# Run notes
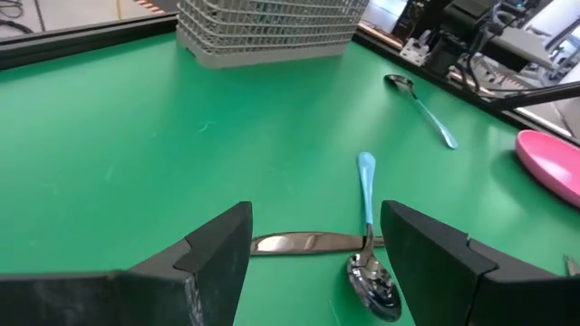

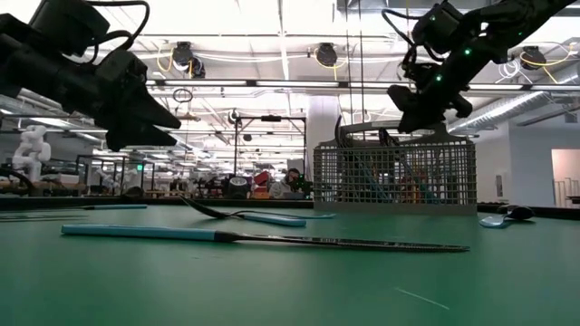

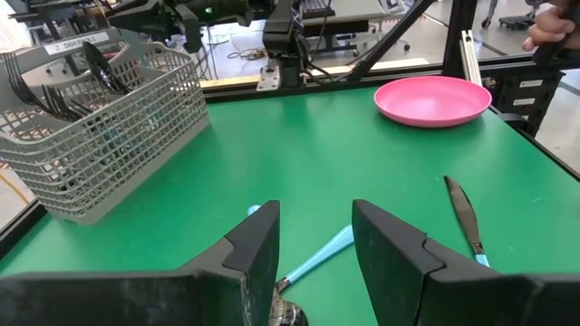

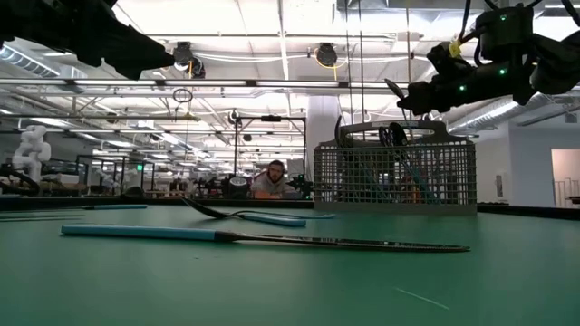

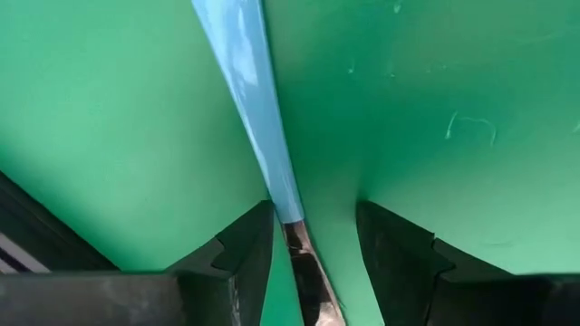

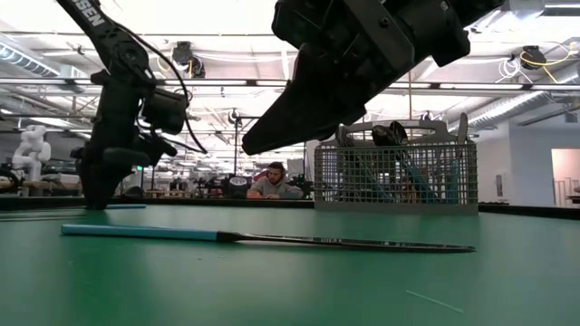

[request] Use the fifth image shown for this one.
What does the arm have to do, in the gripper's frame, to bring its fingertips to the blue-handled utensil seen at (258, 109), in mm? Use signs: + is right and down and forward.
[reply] (-21, -40, -3)
